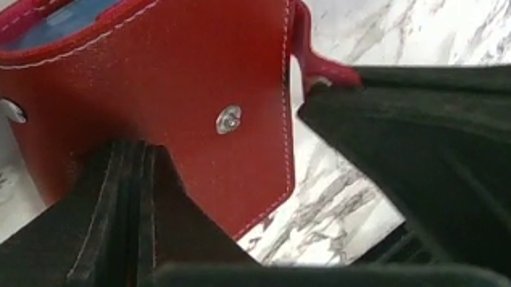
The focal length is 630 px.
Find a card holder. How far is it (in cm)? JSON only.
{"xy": [178, 70], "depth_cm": 14.5}
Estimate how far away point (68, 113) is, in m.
0.13
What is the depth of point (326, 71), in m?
0.17
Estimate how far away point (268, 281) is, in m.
0.03
